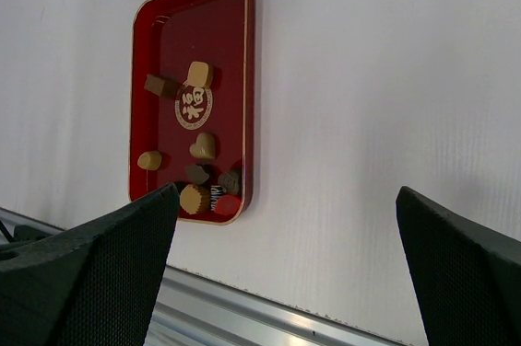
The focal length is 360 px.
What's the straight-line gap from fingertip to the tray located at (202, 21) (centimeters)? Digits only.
29.3
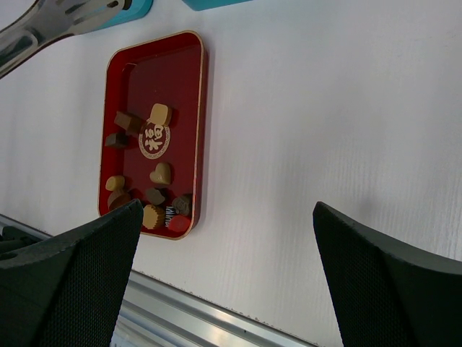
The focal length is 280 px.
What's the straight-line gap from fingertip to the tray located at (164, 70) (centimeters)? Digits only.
27.4
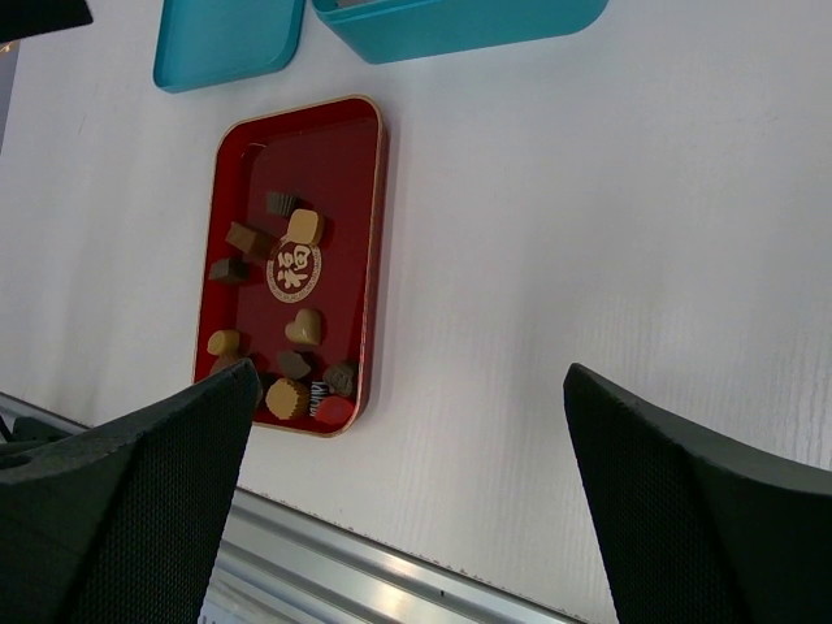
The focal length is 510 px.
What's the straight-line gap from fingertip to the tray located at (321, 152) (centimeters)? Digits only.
29.0
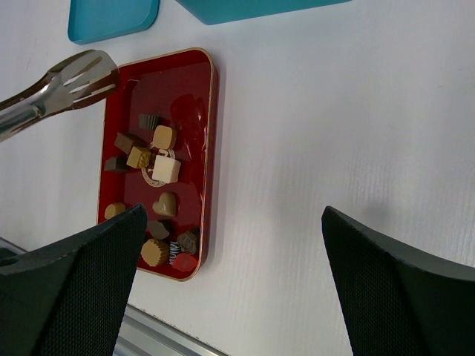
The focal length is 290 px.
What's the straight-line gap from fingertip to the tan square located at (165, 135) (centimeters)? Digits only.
19.8
